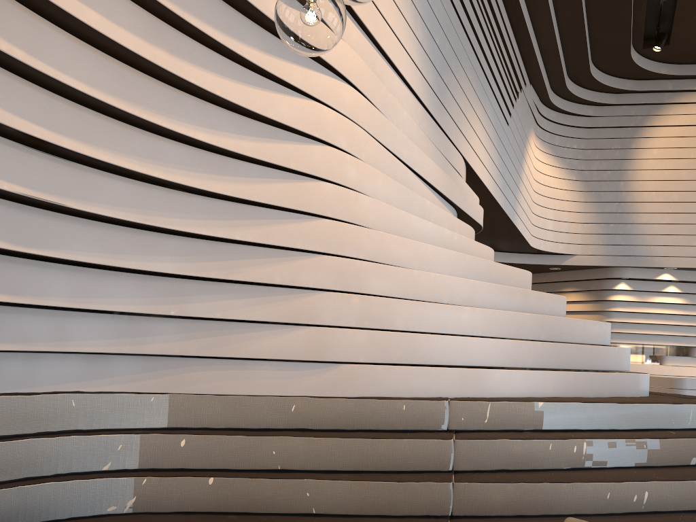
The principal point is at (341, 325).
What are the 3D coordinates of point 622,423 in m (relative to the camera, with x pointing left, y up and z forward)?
(-1.70, -0.59, 3.62)

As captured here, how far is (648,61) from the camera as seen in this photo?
9.50 metres

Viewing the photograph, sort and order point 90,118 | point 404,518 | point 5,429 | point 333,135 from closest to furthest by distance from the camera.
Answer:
point 90,118 → point 5,429 → point 404,518 → point 333,135

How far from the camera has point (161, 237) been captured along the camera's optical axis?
102 inches

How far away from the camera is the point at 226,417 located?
2.86 metres

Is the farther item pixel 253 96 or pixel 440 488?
pixel 440 488

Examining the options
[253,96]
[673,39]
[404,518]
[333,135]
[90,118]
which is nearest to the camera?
[90,118]

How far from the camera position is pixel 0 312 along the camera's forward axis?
2.26 meters

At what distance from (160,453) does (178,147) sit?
4.41 feet

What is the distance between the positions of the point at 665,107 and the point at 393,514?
9.80m

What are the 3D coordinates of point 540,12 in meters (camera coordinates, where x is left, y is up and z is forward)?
(-2.48, 3.89, 7.44)

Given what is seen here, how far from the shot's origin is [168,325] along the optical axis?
2.75 meters

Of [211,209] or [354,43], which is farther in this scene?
[354,43]

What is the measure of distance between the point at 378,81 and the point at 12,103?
2.08 m

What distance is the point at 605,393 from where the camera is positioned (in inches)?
157

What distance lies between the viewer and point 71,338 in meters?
2.50

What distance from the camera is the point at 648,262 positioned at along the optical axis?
9.86m

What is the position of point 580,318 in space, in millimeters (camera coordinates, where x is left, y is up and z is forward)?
(-4350, 134, 10872)

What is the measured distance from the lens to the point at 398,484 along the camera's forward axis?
2.81m

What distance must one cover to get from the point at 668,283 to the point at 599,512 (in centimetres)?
858

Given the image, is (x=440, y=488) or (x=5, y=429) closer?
(x=5, y=429)

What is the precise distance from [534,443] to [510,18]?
239 inches

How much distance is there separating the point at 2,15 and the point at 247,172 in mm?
1126
